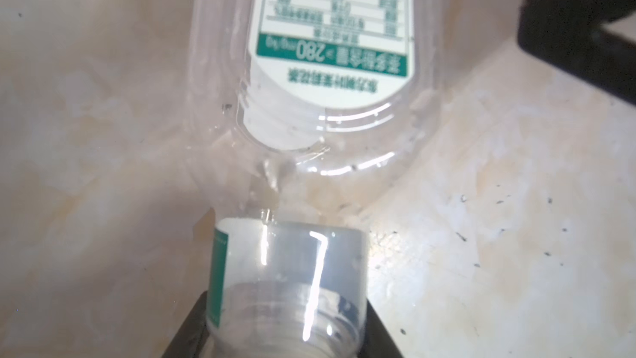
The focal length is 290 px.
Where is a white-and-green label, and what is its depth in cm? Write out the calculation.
Location: (332, 16)
Edges: (254, 3), (411, 3)
Size in pixels = 411 - 254 = 157 px
Physical size ~ 3.3 cm
Depth = focal length * physical size / size in pixels = 290 * 3.3 / 157 = 6.1 cm
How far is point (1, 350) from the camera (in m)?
0.097
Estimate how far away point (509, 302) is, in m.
0.139
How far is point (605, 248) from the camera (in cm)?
15.6
